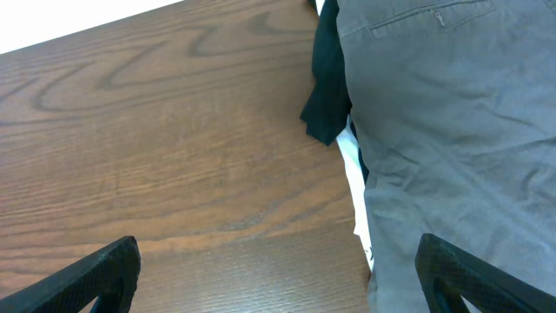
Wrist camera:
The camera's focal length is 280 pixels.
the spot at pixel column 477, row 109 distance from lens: 25.7 centimeters
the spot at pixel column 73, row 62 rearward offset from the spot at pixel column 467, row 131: 15.4 centimeters
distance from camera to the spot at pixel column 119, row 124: 36.9 centimeters
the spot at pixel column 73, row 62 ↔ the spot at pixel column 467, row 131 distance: 51.2 centimeters
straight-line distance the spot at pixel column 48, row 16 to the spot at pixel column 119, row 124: 19.9 centimeters
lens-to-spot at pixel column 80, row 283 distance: 6.8 centimeters
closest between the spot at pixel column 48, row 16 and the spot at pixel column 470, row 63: The spot at pixel column 470, row 63
